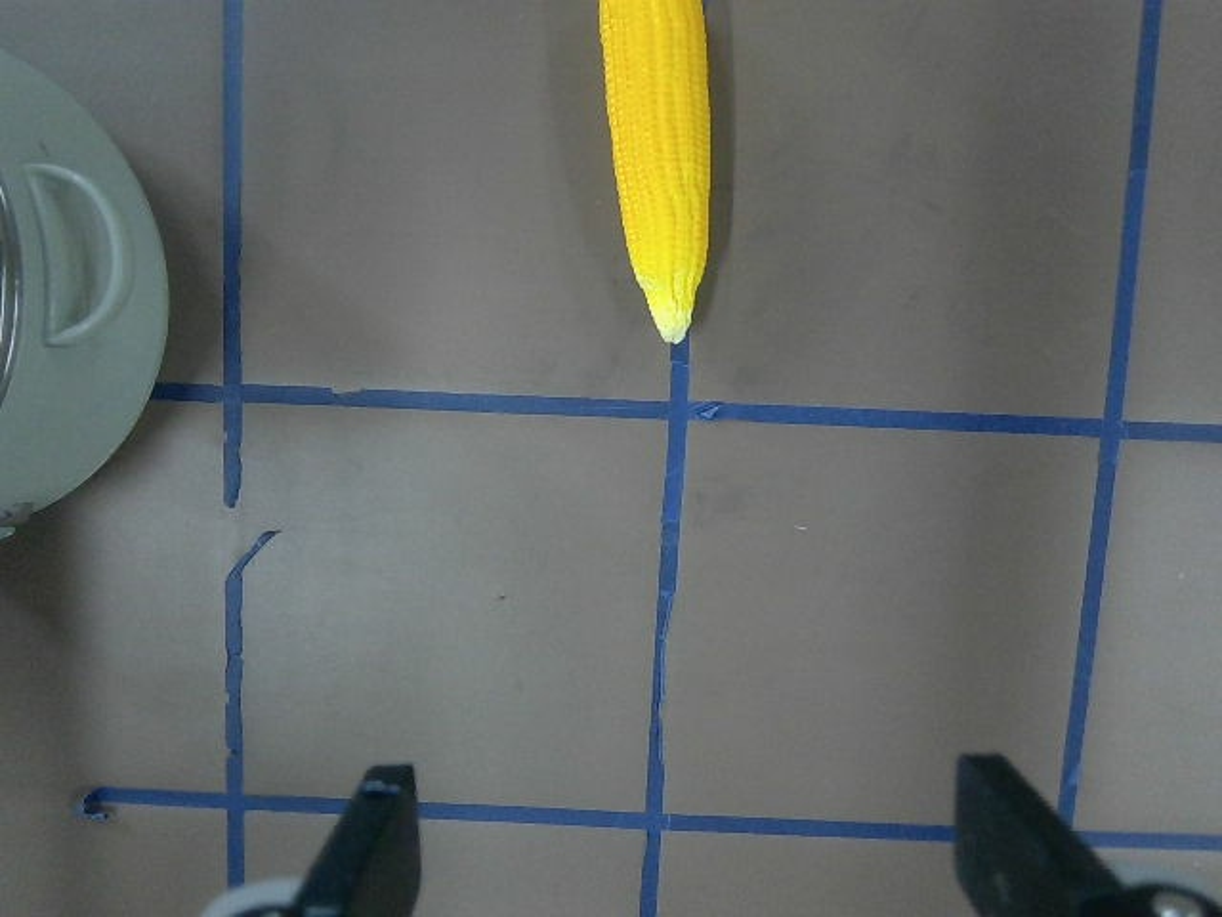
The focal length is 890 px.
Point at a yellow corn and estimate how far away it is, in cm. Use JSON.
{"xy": [655, 58], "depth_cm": 41.7}
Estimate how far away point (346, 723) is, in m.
0.506
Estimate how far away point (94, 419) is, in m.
0.416
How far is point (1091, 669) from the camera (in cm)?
50.0
